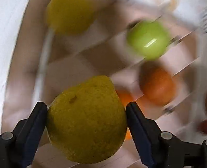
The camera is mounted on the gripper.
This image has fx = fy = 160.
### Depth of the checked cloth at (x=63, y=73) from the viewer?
approx. 20.1cm

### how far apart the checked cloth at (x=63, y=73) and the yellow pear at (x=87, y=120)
approx. 11.7cm

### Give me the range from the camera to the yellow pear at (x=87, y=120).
approx. 9.9cm

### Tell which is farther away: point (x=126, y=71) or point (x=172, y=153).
point (x=126, y=71)

